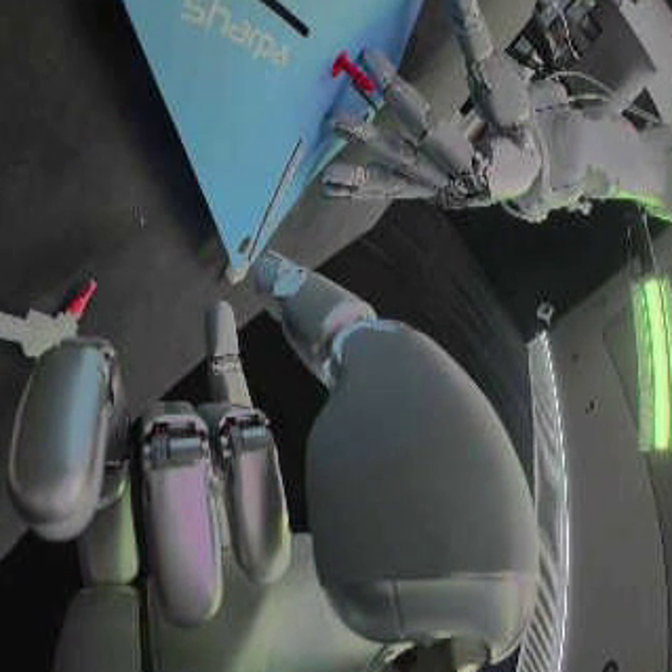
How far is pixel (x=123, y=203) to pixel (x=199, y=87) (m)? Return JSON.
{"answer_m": 0.053}
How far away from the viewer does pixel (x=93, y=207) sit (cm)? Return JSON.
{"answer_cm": 8.6}
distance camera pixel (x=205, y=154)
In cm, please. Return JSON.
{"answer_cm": 11.8}
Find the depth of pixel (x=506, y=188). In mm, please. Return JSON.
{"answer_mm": 215}
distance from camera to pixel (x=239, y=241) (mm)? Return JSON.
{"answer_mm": 213}
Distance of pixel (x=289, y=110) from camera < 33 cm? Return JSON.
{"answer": true}
